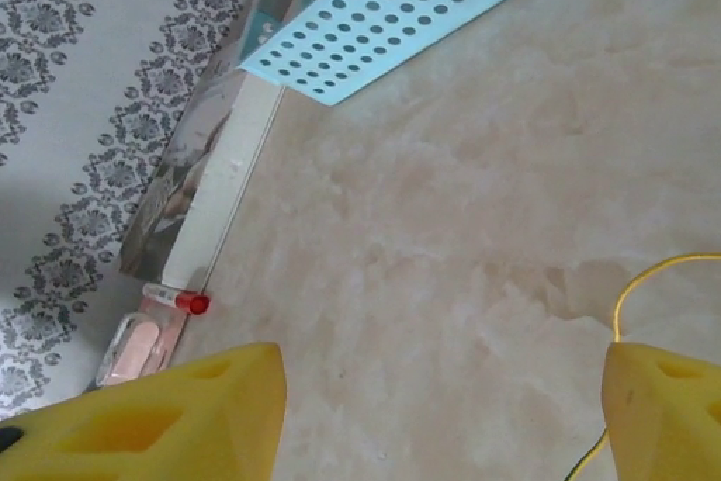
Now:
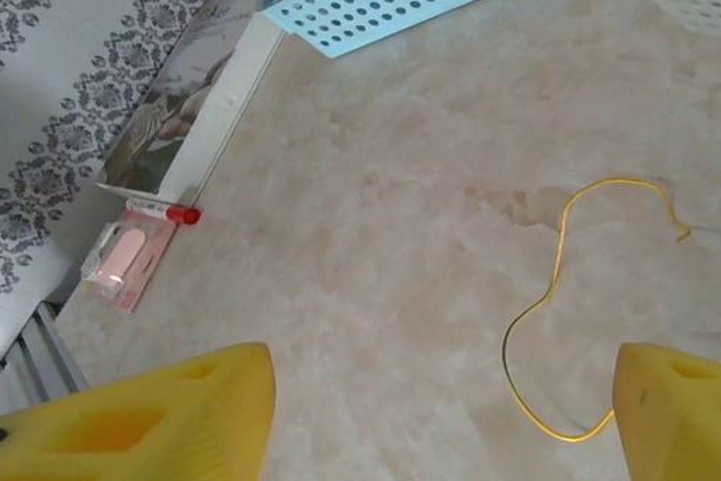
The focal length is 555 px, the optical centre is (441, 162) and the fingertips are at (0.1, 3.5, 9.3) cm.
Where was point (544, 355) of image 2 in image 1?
out of view
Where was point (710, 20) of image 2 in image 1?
out of view
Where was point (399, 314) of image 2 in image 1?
[414, 445]
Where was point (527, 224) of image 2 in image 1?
[569, 316]
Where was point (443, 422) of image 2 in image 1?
out of view
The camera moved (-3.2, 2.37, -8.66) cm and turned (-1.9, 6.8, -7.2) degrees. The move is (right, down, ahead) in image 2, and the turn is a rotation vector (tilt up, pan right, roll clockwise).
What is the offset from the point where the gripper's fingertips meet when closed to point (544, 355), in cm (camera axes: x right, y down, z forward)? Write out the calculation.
Same point in image 1: out of view, so can't triangulate
Depth ~ 27.0 cm
Right of the camera = (x - centre x) * depth / focal length = (544 - 441) * 27.0 / 555 = 5.0 cm
Down from the camera = (y - centre y) * depth / focal length = (355 - 162) * 27.0 / 555 = 9.4 cm
From the fingertips = (right, down, depth) - fingertips = (5.0, 9.4, 27.0) - (0.1, 3.5, 9.3) = (4.9, 5.9, 17.7) cm
Between the fingers? no
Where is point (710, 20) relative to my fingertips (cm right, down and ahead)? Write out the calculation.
Same point in image 1: out of view, so can't triangulate
Depth ~ 27.6 cm
Right of the camera = (x - centre x) * depth / focal length = (710 - 441) * 27.6 / 555 = 13.4 cm
Down from the camera = (y - centre y) * depth / focal length = (20 - 162) * 27.6 / 555 = -7.1 cm
From the fingertips = (right, down, depth) - fingertips = (13.4, -7.1, 27.6) - (0.1, 3.5, 9.3) = (13.3, -10.6, 18.3) cm
Between the fingers? no
